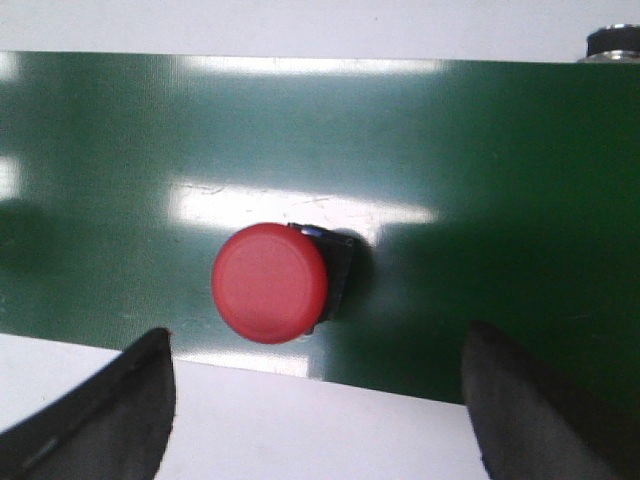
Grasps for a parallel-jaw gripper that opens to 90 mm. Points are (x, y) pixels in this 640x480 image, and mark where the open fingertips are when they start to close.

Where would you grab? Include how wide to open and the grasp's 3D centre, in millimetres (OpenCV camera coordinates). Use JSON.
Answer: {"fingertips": [[270, 199], [309, 357]], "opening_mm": 62, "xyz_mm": [-10, 19, 187]}

